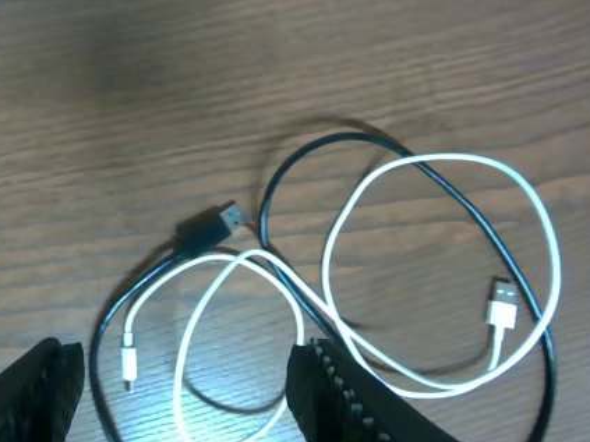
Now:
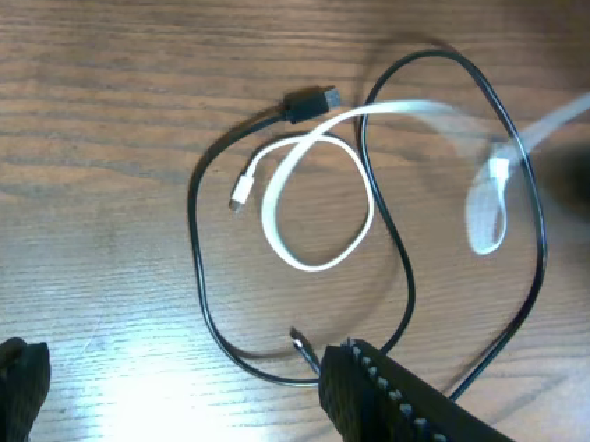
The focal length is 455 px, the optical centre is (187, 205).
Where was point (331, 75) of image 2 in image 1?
[227, 188]
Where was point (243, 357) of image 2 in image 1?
out of view
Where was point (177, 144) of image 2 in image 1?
[56, 302]
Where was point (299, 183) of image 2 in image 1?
[214, 320]
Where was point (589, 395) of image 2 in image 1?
out of view
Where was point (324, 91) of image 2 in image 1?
[220, 211]
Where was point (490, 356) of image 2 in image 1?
out of view
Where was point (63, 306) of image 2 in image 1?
out of view
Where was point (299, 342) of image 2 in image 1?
out of view
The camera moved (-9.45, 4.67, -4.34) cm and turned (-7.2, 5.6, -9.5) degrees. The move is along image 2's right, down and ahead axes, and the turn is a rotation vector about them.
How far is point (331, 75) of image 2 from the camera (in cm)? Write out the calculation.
Match in image 1: (227, 188)
Lens distortion: small
Corrected for the turn = (227, 188) rotated by (7.2, -5.6, 9.5) degrees = (190, 134)
Shift in x = 190 − 331 = -141 px
Pixels from centre = 190 − 187 = 3 px
Depth = (focal length × move right − pixels from centre × move ahead) / shift = (455 × (-9.45) − 3 × (-4.34)) / (-141) = (-4299.75 − (-13.02)) / (-141) = -4286.73 / (-141) = 30.4 cm
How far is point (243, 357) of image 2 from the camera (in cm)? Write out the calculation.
Match in image 1: out of view, so can't triangulate
Depth ≈ 30.9 cm
